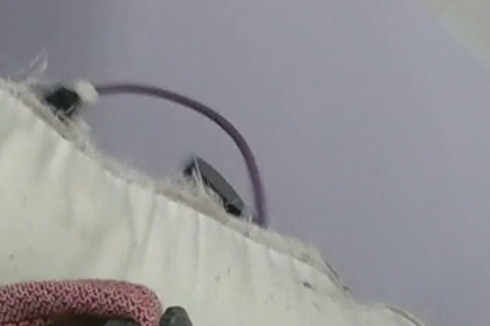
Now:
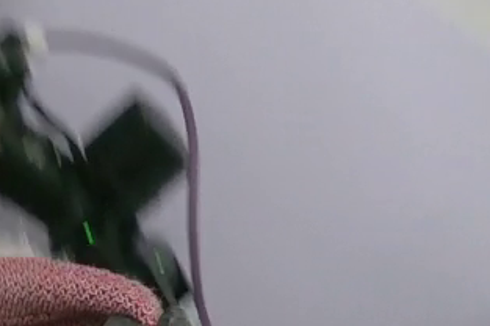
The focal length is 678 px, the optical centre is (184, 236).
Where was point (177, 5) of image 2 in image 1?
[250, 37]
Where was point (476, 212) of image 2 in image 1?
out of view
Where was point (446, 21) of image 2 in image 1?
out of view
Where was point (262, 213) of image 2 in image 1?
[304, 242]
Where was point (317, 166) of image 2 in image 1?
[362, 204]
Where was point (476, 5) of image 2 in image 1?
out of view
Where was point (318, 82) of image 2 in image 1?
[373, 124]
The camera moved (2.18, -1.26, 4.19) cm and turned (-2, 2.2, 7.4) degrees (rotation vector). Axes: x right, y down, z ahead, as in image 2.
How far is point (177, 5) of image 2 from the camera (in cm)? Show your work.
Match in image 1: (250, 37)
Lens distortion: small
Without the rotation = (250, 37) rotated by (2, -2.2, -7.4) degrees = (197, 6)
Disparity in x = 197 − 177 = 20 px
Pixels from centre = 197 − 184 = 13 px
Depth = (focal length × move right − pixels from centre × move ahead) ÷ disparity = (678 × 2.18 − 13 × 4.19) ÷ 20 = (1478.04 − 54.47) ÷ 20 = 1423.57 ÷ 20 = 71.2 cm
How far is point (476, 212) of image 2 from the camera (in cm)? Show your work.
Match in image 1: out of view, so can't triangulate
Depth ≈ 79.2 cm
